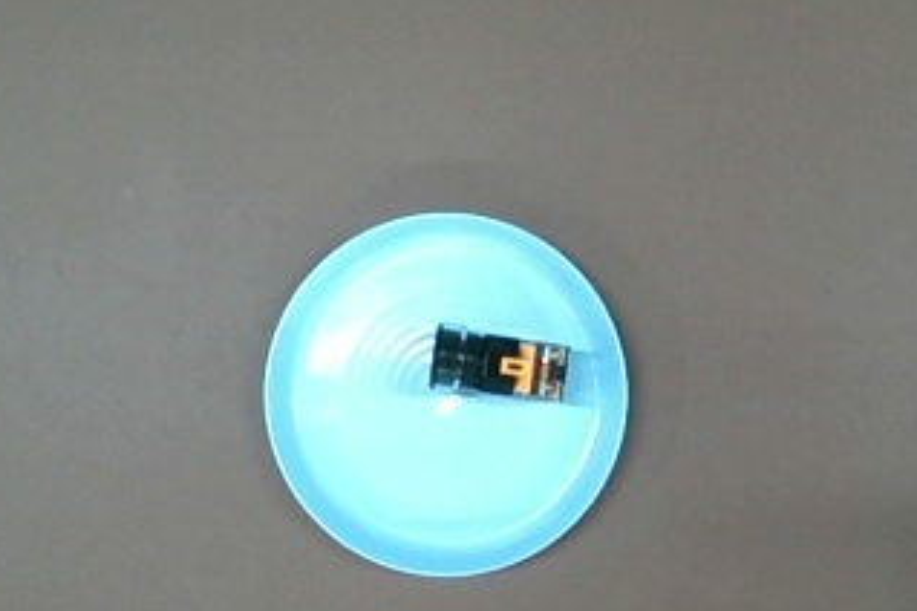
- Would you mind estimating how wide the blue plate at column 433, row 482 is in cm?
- 18.5 cm
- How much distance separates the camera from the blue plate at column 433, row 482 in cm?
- 58.3 cm
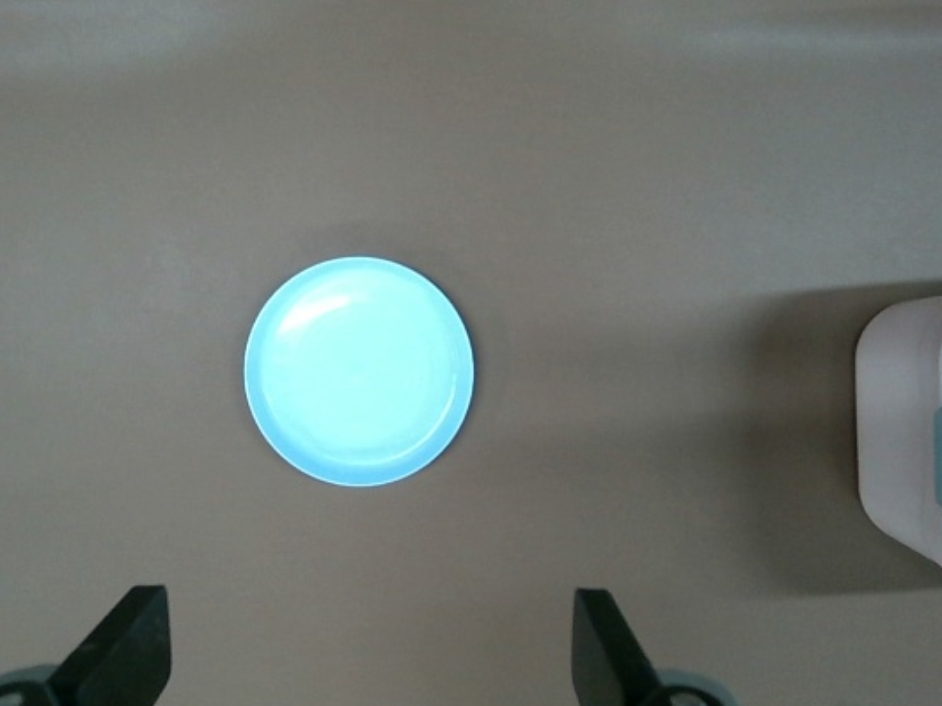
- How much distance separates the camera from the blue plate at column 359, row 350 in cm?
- 56.4 cm
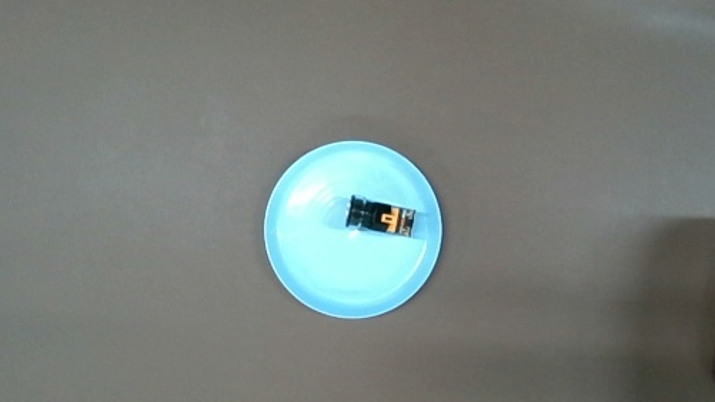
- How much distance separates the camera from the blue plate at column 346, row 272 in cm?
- 59.2 cm
